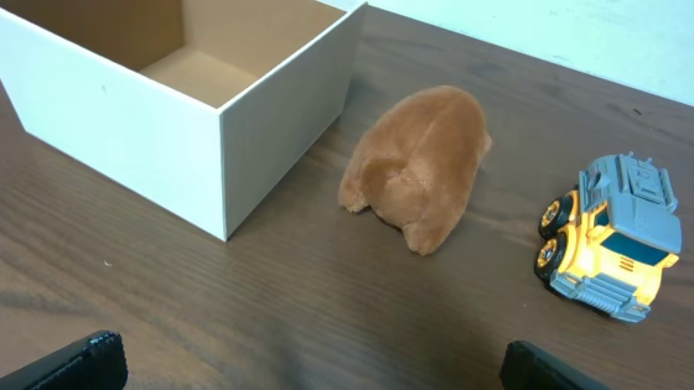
Which way, right or left, would I slide the gripper in a photo edit to move it away from the toy truck?
(A) left
(B) right
-> A
Treating the picture as a map oriented with south at the top, which is further south: the toy truck or the plush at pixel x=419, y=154?
(A) the plush
(B) the toy truck
-> A
If only the left half of the picture were kept, would the toy truck be cropped out?
(A) yes
(B) no
-> A
